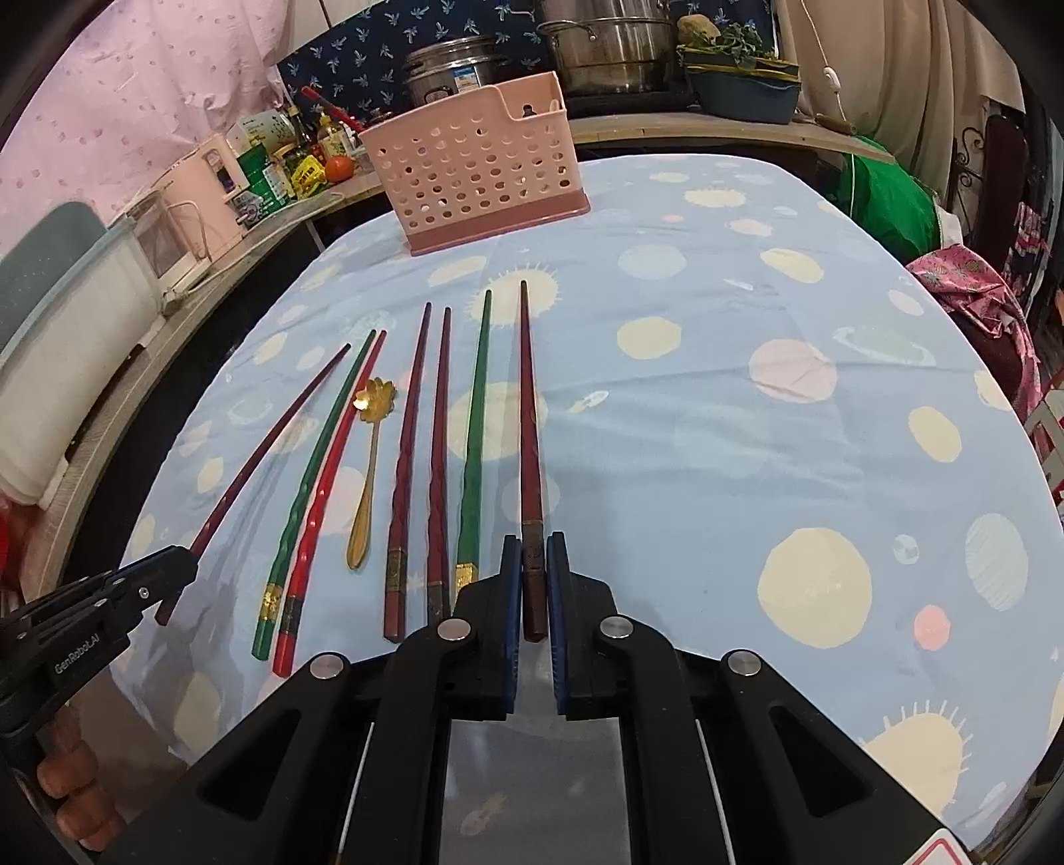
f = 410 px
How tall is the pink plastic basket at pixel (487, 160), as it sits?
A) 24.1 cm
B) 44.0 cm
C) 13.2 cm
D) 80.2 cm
C) 13.2 cm
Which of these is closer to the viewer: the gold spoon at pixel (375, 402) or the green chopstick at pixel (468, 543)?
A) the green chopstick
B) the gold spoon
A) the green chopstick
